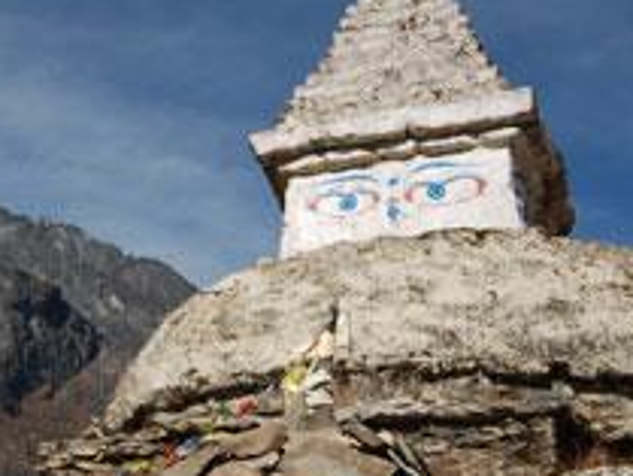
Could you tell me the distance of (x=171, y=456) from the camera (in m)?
13.5

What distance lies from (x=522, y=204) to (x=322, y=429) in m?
8.41

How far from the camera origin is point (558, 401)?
12979mm

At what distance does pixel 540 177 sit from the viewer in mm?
17500

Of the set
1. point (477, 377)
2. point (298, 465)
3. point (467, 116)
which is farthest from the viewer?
point (467, 116)

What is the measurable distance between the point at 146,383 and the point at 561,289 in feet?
12.4

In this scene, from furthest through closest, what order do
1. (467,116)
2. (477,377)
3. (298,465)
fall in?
1. (467,116)
2. (477,377)
3. (298,465)

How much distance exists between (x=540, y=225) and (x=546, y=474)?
5.88 metres

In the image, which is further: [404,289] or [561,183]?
[561,183]

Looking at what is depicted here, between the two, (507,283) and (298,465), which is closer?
(298,465)

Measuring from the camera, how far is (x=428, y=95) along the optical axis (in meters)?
16.9

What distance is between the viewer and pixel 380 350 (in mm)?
13707

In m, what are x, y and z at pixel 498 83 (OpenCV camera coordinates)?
(1.81, -1.59, 16.87)

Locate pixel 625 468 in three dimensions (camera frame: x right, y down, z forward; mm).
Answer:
(2118, 1622, 11778)

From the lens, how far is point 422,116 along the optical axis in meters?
16.7

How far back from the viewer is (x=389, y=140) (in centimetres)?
1683

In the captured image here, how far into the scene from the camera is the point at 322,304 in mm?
14428

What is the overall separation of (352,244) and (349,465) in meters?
7.54

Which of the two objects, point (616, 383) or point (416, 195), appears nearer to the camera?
point (616, 383)

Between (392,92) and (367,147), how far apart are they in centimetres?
71

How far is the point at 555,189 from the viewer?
59.3 feet

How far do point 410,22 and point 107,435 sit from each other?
6050mm

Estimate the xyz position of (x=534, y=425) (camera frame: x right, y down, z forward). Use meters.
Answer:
(1.60, 1.42, 12.52)
